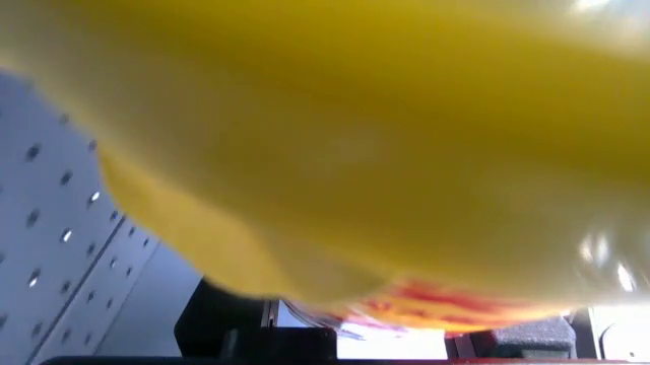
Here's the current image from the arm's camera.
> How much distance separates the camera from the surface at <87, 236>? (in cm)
It's 20 cm away.
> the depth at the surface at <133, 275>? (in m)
The surface at <133, 275> sits about 0.25 m away.
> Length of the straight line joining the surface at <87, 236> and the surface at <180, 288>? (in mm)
It's about 82 mm.
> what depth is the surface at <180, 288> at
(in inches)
Depth: 10 in.
